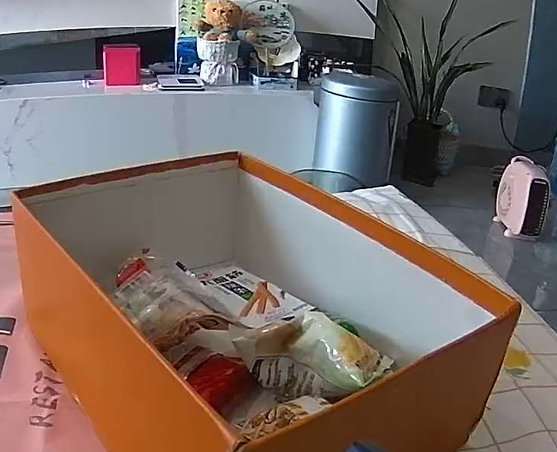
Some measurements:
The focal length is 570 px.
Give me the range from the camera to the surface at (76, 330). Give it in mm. Estimated at 306 millimetres.
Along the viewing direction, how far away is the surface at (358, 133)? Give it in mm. The surface at (358, 133) sits about 1745 millimetres away.
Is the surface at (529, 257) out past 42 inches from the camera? Yes
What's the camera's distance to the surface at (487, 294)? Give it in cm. Its depth is about 33.9 centimetres.
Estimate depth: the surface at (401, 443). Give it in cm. That's 28.0 centimetres.
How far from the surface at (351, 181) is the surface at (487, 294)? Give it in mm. ~1495 millimetres
